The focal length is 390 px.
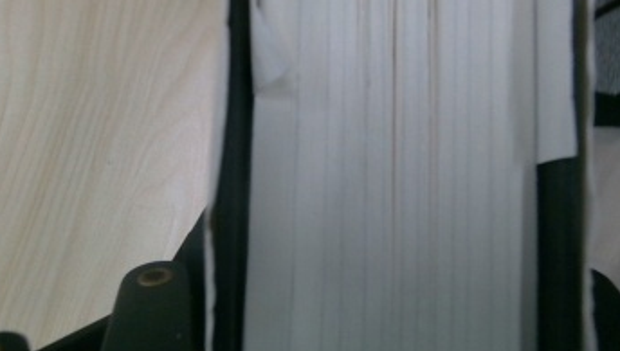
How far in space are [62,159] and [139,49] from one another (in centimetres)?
8.8

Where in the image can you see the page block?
[397,191]

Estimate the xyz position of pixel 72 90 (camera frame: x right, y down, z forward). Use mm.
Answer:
(-155, -55, 252)

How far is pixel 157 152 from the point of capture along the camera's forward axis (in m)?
0.25

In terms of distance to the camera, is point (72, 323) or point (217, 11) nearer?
point (72, 323)

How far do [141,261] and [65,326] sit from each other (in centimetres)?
5.7

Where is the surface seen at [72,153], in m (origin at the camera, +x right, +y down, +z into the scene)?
(-0.151, -0.014, 0.245)

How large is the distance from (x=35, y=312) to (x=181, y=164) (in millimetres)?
124

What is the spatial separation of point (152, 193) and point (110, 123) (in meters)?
0.05

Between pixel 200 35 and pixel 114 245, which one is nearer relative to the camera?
pixel 114 245

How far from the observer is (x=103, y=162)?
24.6 centimetres

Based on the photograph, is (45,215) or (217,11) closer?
(45,215)

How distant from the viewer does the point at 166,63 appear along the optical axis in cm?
26.1

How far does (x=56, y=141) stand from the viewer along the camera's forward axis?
246 millimetres

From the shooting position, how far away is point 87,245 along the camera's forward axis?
0.24m

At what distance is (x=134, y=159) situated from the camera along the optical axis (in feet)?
0.82

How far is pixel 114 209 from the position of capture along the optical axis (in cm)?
24.3

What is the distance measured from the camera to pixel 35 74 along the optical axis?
25.1 cm
